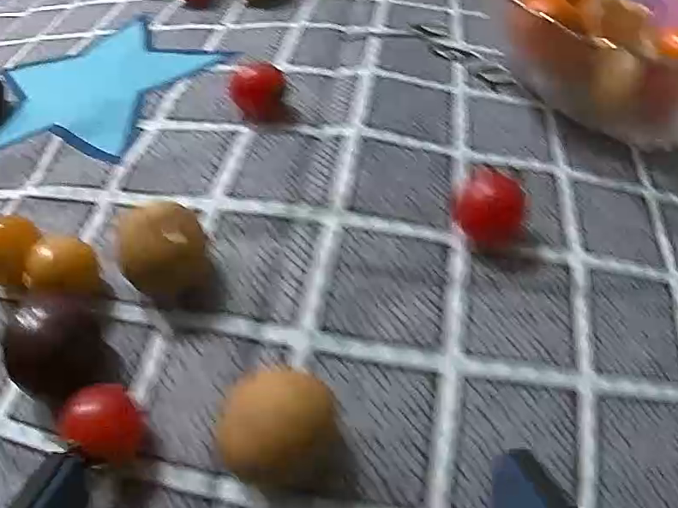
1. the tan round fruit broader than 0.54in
yes
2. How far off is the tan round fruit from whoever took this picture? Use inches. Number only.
4.1
